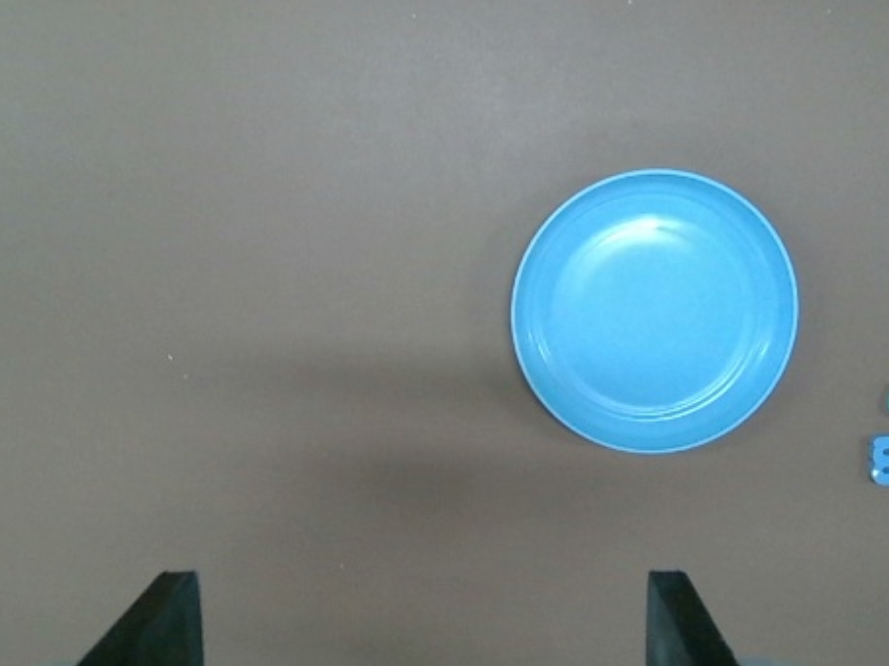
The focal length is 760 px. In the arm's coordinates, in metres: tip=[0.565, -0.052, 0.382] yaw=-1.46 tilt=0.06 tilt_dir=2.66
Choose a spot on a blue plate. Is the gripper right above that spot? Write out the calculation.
Blue plate: pixel (656, 292)
Going straight down, the gripper lands at: (478, 314)
Gap right in the picture ≈ 0.126 m
Gap up in the picture ≈ 0.014 m
Picture right, in the arm's axes = (cos(yaw), sin(yaw)) = (cos(-1.46), sin(-1.46)) = (0.111, -0.994)
Picture up, in the arm's axes = (-sin(yaw), cos(yaw)) = (0.994, 0.111)
Move = gap right × picture right + gap up × picture up = 0.126 × (0.111, -0.994) + 0.014 × (0.994, 0.111) = (0.028, -0.124) m
Target = tip + move = (0.565, -0.052) + (0.028, -0.124) = (0.593, -0.176) m
Length of the move = √(0.028² + (-0.124)²) = 0.127 m
Lined up (within 0.02 m)? 0.127 ≥ 0.02, so no
